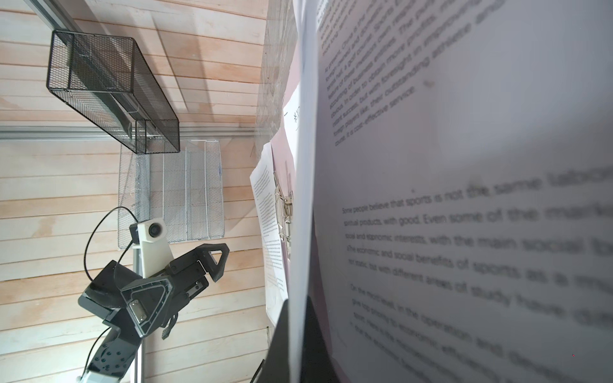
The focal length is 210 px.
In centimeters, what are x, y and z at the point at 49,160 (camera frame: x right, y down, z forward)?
(-85.1, -9.0, 75.0)

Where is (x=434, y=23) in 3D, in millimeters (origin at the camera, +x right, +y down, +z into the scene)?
(46, -49, 69)

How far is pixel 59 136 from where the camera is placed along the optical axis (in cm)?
75.4

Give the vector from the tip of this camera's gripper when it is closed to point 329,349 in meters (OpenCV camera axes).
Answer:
(0.030, 0.065, 0.069)

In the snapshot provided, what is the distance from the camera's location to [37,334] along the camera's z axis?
675mm

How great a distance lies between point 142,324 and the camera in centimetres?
27.0

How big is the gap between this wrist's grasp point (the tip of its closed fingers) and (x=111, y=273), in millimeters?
398

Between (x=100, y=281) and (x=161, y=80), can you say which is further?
(x=161, y=80)

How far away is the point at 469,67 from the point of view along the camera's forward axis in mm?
61

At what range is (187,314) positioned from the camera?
0.77m

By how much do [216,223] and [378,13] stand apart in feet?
2.46

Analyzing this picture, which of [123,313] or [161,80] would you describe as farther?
[161,80]

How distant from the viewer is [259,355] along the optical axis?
799mm

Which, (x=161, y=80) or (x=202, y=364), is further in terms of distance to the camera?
(x=202, y=364)

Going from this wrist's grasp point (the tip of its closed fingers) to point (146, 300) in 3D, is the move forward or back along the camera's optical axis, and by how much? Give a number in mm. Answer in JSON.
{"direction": "forward", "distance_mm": 182}

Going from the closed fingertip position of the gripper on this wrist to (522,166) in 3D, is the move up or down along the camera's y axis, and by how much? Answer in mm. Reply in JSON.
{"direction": "up", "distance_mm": 55}

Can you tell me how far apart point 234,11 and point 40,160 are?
2.816 feet

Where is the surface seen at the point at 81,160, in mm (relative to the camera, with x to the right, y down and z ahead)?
(-761, -93, 774)

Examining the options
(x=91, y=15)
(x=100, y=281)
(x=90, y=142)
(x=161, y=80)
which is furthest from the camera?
(x=90, y=142)

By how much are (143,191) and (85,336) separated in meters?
0.48

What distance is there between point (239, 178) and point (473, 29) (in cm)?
86.9

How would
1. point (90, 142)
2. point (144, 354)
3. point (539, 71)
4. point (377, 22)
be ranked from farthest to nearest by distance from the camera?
point (90, 142) → point (144, 354) → point (377, 22) → point (539, 71)

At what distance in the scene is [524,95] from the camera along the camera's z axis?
5.0 cm

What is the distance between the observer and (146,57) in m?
0.52

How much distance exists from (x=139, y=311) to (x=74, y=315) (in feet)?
2.35

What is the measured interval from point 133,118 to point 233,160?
0.35 meters

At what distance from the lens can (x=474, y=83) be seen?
60mm
